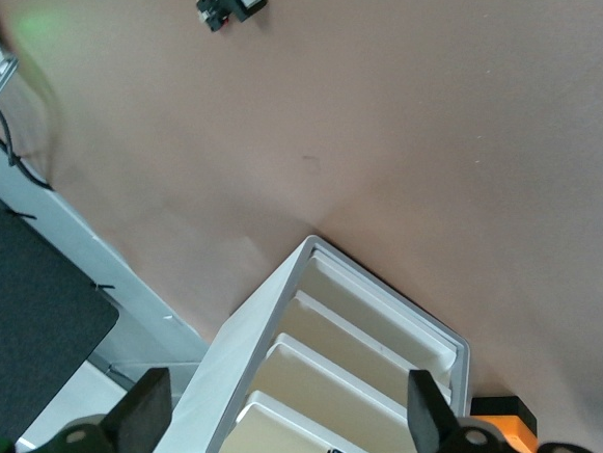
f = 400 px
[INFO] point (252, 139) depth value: 18.5 in
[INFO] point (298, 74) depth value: 15.6 in
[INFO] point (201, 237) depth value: 25.1 in
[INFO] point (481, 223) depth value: 16.7 in
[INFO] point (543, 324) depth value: 19.0 in
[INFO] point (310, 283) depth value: 20.0 in
